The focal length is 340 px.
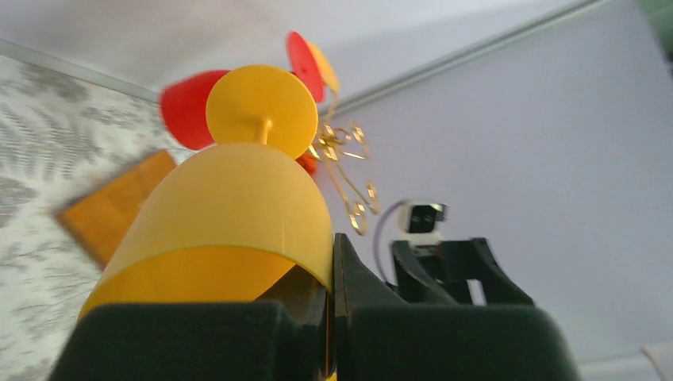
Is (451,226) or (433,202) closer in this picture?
(433,202)

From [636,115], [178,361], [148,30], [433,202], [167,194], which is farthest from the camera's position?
[636,115]

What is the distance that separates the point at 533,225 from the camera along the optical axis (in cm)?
82.7

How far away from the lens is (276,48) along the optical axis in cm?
62.3

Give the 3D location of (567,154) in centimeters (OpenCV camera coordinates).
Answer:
(54.6, -9.5, 80.7)

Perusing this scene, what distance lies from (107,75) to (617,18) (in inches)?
42.07

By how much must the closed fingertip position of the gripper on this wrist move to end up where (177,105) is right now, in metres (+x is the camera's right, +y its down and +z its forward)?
(-0.171, -0.113, 0.214)

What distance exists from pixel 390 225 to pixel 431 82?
401 millimetres

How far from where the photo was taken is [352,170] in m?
0.981

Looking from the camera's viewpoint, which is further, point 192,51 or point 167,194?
point 192,51

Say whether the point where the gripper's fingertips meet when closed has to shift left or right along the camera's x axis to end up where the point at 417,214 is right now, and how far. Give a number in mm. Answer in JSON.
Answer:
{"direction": "right", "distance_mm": 103}

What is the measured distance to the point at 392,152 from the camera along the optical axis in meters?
0.944

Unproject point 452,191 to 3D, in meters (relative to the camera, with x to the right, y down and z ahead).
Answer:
(0.299, -0.006, 0.891)

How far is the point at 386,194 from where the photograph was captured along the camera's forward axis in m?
0.949

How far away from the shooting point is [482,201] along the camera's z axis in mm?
867

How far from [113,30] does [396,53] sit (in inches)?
22.03

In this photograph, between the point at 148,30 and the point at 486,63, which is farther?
the point at 486,63

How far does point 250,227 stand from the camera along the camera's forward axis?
0.286ft

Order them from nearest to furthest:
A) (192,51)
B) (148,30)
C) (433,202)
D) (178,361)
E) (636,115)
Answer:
(178,361) → (433,202) → (148,30) → (192,51) → (636,115)

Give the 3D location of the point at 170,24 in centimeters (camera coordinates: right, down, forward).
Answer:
(-24.0, -24.3, 48.2)

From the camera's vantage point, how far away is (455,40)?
2.669 feet

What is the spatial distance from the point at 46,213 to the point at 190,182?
42.4 centimetres

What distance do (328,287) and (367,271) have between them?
1.5cm

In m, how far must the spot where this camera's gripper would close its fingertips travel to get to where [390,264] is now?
0.825

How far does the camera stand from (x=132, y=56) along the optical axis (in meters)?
0.526

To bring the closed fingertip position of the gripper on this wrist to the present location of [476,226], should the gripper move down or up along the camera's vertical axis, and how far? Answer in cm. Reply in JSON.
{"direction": "down", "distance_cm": 6.4}
